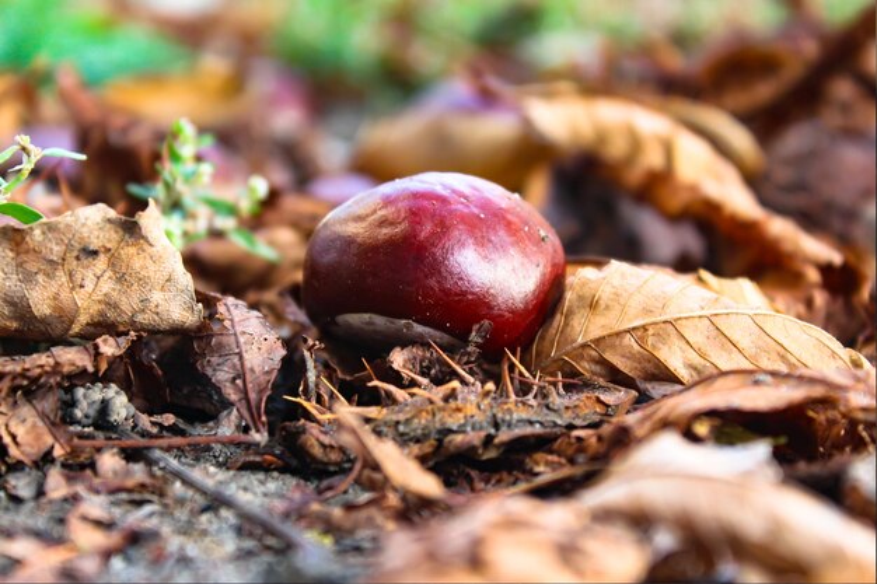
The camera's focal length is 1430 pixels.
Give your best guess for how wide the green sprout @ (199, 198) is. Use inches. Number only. 0.6
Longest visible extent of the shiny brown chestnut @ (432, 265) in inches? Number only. 1.2
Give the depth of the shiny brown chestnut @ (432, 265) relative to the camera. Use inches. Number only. 6.6
